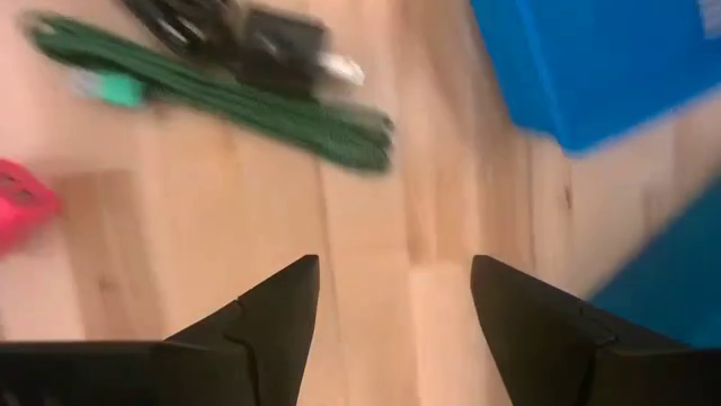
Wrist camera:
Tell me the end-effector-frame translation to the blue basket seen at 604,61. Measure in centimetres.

Right 13.1 cm, up 6.0 cm, forward 13.2 cm

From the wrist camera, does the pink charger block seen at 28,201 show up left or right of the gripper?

Left

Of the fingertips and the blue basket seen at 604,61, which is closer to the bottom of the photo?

The fingertips

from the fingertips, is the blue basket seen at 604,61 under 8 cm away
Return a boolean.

False

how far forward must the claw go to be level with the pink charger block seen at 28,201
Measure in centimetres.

5.6 cm

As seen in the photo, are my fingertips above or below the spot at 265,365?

Above

